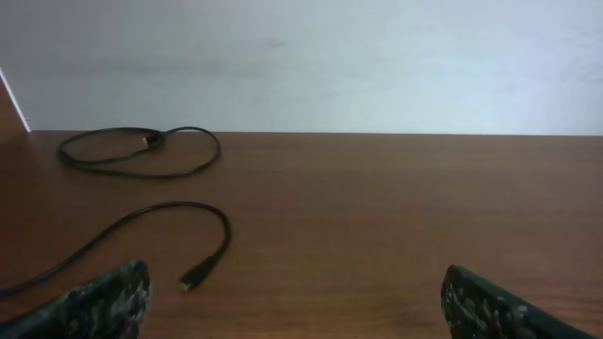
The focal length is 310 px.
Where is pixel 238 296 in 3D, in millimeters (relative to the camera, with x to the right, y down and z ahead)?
(-61, 120, 291)

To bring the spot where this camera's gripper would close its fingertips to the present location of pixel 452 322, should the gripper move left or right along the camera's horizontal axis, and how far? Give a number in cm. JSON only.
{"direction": "right", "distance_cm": 4.6}

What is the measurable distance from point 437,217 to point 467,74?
32.6 cm

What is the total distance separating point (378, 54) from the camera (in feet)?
1.817

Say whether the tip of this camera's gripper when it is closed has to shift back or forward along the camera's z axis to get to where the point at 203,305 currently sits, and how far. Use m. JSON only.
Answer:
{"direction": "forward", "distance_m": 0.186}

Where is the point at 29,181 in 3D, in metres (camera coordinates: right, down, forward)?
(-0.413, 0.017, 0.458)

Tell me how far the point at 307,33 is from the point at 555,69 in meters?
0.466

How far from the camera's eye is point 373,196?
436 mm

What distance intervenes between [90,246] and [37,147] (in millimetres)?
353

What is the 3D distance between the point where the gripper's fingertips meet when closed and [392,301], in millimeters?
228

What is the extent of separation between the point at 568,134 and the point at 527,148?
0.443ft

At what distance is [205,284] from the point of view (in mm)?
301

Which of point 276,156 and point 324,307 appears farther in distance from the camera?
point 276,156

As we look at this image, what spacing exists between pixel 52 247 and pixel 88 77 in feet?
1.235

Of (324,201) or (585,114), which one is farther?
(585,114)

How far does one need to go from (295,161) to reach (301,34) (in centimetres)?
22.6

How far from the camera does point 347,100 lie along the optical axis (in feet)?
1.954

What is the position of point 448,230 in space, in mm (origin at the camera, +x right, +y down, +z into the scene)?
(181, 74, 375)

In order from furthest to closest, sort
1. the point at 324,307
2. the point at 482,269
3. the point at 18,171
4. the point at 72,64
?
the point at 72,64 → the point at 18,171 → the point at 482,269 → the point at 324,307

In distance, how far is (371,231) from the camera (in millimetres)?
372

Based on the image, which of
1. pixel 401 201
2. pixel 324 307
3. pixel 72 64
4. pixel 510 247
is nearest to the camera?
pixel 324 307

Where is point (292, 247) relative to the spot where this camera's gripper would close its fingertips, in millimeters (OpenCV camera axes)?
(-10, 54, 253)

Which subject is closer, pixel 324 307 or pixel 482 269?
pixel 324 307

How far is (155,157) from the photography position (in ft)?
1.735

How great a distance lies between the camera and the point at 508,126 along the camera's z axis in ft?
2.033

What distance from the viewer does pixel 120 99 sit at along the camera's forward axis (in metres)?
0.598

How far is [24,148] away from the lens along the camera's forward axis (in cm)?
55.5
